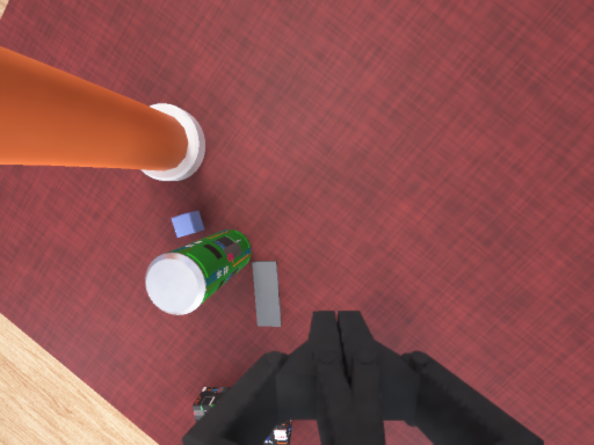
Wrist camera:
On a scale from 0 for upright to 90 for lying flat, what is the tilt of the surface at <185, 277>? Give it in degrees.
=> About 90 degrees.
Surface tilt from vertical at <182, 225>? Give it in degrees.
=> About 90 degrees.
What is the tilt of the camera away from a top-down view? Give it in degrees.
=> About 11 degrees.
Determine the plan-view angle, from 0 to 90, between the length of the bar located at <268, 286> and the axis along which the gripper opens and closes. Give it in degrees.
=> About 88 degrees.
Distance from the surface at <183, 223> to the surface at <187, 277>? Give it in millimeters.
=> About 129 mm.
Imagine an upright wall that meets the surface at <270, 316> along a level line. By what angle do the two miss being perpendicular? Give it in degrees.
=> About 0 degrees.
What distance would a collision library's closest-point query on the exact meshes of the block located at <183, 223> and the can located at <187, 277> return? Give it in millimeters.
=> About 17 mm.
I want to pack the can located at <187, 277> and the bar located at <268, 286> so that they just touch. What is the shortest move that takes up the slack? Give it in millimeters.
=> About 5 mm.
